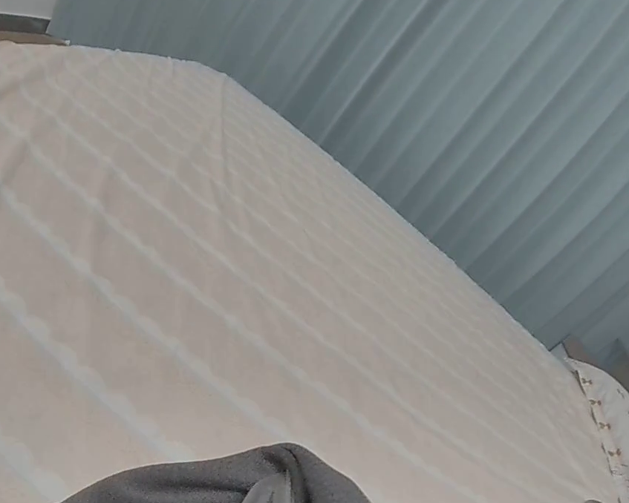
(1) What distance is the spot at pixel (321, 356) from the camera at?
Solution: roughly 42.8 centimeters
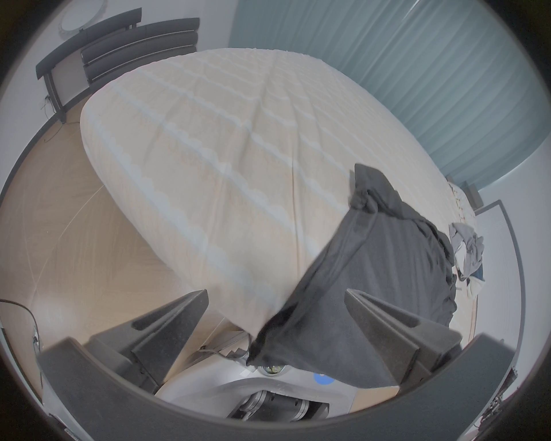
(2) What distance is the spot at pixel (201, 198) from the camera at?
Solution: roughly 14.2 centimeters
